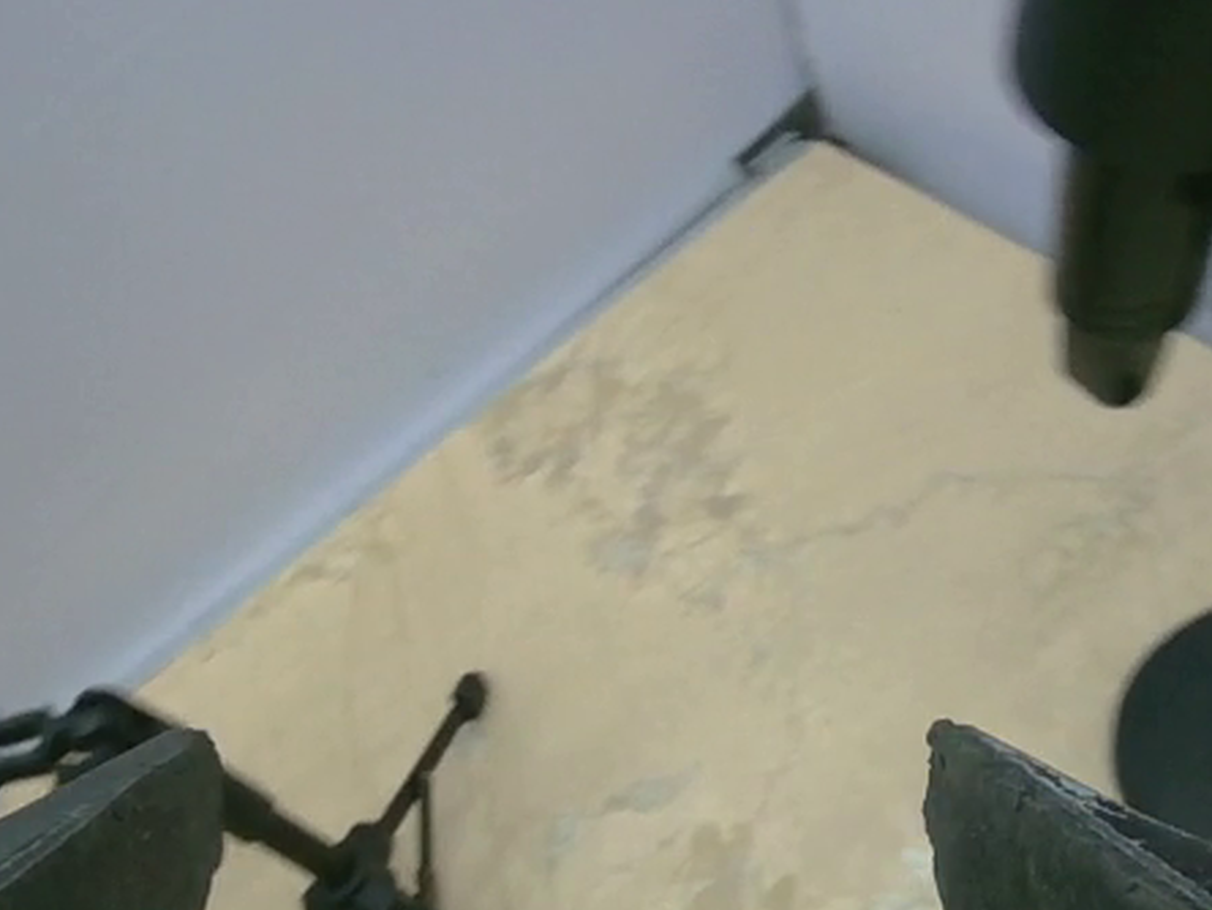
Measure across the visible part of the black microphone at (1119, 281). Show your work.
Physical span ≈ 2.7 cm
Edges: (1057, 272), (1197, 293)
Span in pixels = √((1197 - 1057)² + (293 - 272)²) = 142 px
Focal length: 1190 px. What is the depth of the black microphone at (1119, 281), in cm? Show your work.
Depth = focal length · physical span / span in pixels = 1190 · 2.7 / 142 = 22.6 cm
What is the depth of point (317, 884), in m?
0.42
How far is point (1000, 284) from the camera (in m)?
0.53
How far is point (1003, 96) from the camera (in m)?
0.52
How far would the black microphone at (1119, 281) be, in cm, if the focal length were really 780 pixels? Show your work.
Depth = focal length · physical span / span in pixels = 780 · 2.7 / 142 = 14.8 cm
